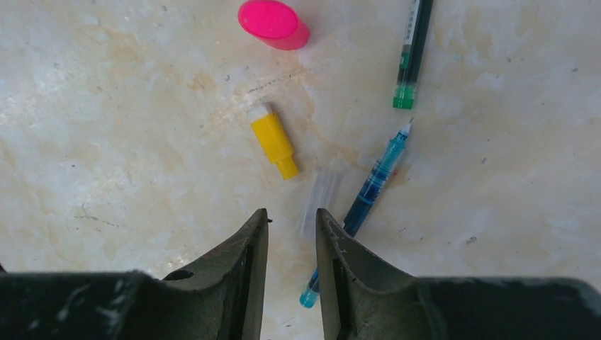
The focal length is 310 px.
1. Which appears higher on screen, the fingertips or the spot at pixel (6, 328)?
the fingertips
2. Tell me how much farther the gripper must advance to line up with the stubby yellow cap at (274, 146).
3.1 centimetres
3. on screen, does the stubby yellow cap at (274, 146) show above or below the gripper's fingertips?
above
